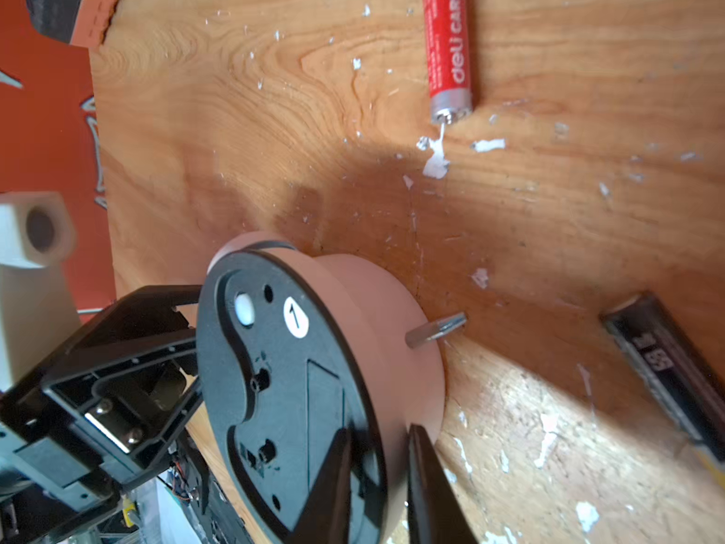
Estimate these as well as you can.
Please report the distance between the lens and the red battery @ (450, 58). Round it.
0.10 m
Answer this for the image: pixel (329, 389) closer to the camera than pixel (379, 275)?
yes
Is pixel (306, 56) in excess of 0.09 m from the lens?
yes
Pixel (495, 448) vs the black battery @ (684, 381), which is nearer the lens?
the black battery @ (684, 381)
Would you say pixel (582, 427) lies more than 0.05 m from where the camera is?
yes
